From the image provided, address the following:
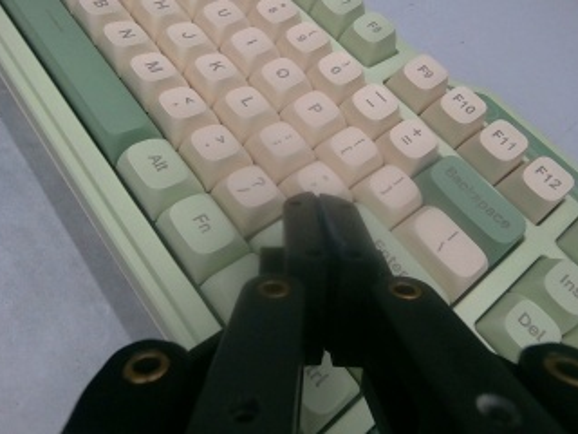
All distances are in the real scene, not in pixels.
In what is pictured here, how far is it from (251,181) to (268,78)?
4.5 cm

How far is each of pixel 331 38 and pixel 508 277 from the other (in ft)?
0.364

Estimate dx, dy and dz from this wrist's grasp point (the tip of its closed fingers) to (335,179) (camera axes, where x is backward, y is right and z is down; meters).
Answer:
(-0.009, 0.007, -0.018)

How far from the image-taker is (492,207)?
0.124 m

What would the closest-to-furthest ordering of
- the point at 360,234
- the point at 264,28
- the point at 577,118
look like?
the point at 360,234 < the point at 264,28 < the point at 577,118

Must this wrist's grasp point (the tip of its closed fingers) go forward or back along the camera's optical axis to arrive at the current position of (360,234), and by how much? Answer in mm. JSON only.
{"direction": "back", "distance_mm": 27}

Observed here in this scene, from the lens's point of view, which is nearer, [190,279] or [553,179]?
[190,279]

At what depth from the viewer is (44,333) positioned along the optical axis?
0.361 feet

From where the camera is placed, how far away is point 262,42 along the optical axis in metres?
0.146

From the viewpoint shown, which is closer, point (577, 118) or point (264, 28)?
point (264, 28)

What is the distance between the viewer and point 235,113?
12.9cm

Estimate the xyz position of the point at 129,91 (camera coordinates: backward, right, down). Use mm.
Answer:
(-128, -52, -41)

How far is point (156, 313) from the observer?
105mm

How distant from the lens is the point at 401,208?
0.122 meters

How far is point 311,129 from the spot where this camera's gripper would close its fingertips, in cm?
4.1

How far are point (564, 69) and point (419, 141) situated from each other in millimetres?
185

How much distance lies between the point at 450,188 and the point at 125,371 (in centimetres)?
10.7

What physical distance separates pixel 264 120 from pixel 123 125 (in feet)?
0.143

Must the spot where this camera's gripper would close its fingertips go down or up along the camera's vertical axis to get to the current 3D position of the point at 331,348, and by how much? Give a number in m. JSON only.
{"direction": "down", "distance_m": 0.020}

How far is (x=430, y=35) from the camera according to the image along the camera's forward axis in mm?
235

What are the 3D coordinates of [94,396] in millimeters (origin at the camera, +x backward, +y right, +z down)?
(-53, -27, 25)

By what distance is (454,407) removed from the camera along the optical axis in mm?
49

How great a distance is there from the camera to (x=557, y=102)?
8.98 inches

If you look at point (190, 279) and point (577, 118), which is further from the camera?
point (577, 118)

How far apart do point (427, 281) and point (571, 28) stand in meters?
0.276

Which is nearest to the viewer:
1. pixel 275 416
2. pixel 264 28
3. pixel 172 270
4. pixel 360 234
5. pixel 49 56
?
pixel 275 416

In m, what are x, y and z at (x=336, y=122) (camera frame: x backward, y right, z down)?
(-0.134, 0.016, -0.032)
